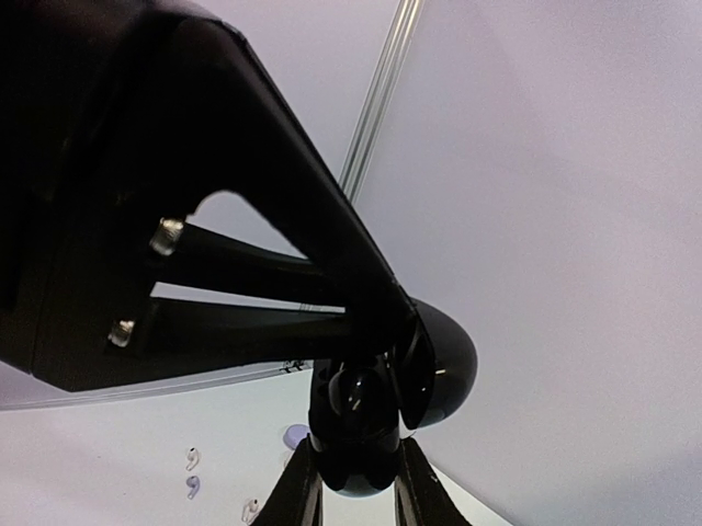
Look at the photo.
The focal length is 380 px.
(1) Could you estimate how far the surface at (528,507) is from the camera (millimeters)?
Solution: approximately 438 mm
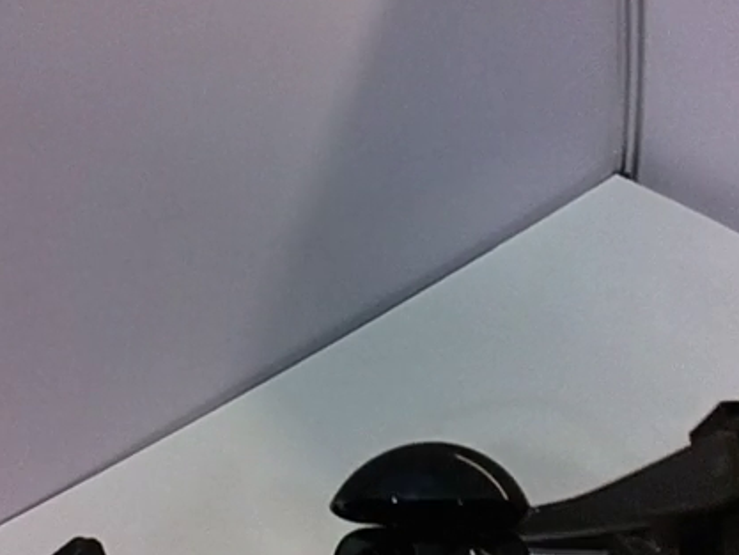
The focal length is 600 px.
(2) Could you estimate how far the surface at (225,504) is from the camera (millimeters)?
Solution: approximately 556 mm
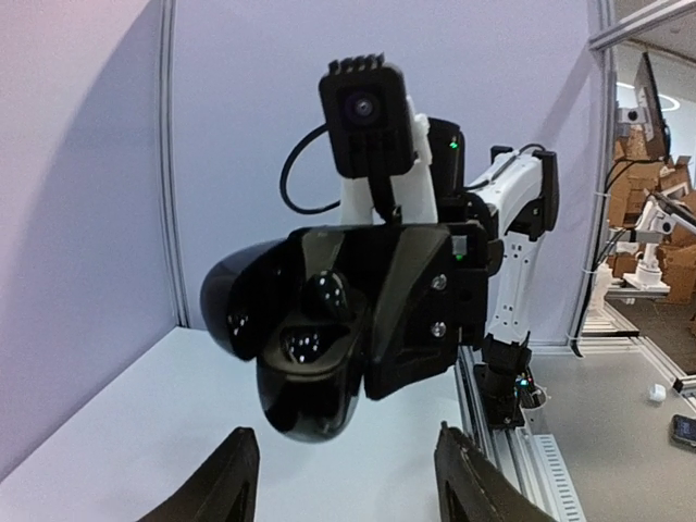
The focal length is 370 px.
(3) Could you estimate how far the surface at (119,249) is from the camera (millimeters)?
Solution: approximately 703 mm
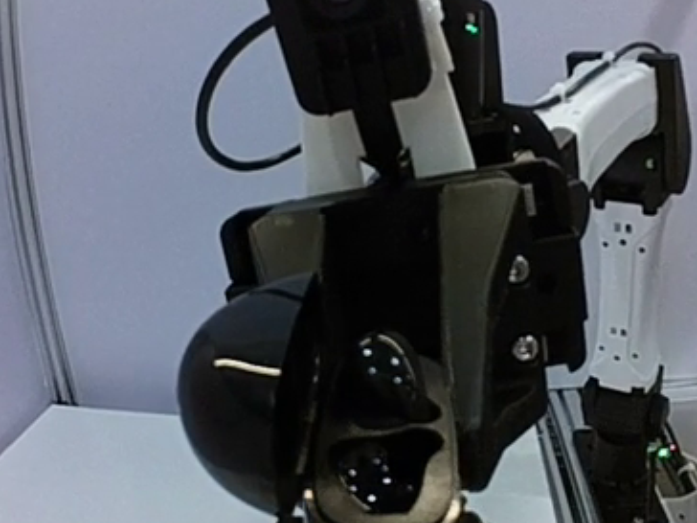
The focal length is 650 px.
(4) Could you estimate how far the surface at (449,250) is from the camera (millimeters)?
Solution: approximately 148 mm
